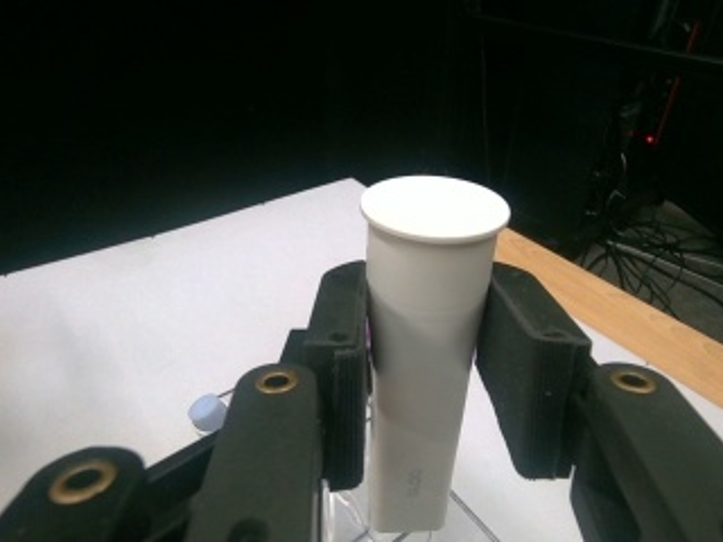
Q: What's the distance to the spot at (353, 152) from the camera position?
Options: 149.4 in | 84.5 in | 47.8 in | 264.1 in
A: 47.8 in
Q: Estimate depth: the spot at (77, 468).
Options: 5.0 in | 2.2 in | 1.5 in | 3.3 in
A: 2.2 in
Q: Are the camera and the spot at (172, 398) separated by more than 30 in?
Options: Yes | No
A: No
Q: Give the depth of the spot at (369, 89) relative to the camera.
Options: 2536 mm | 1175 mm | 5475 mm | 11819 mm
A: 1175 mm
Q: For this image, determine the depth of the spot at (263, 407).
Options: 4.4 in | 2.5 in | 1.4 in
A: 2.5 in
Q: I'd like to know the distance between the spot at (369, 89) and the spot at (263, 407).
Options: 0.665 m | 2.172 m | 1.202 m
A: 1.202 m
